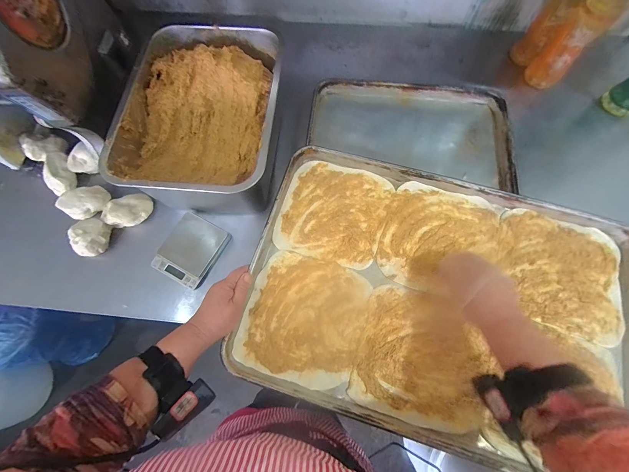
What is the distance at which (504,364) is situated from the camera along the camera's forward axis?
0.994 ft

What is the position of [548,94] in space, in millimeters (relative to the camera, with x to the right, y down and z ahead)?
(568, -344, 643)

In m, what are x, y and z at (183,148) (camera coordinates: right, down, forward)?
(-0.258, -0.173, 0.520)

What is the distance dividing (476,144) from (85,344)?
1.510m

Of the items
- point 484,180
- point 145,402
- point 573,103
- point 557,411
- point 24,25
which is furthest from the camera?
point 573,103

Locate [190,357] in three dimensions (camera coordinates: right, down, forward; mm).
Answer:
(-164, 161, 349)

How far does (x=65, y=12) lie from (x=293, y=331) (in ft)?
1.933

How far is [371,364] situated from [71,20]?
694 millimetres

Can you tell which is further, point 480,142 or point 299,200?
point 480,142

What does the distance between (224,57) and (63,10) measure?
0.227 metres

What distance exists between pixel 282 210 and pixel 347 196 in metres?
0.121

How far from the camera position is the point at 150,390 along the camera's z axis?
0.310m

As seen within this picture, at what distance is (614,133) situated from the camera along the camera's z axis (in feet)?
1.985

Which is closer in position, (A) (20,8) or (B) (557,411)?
(B) (557,411)

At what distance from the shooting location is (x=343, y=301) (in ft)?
1.409

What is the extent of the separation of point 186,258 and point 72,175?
31.6 centimetres

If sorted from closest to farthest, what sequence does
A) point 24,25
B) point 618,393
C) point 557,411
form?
point 557,411 < point 24,25 < point 618,393

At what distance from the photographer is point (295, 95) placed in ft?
2.169

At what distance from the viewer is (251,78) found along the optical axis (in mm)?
505

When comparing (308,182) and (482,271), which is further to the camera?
(308,182)

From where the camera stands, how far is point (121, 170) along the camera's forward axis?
1.470 ft

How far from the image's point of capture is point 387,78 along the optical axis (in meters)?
0.657

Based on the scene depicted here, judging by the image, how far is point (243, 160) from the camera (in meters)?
0.499
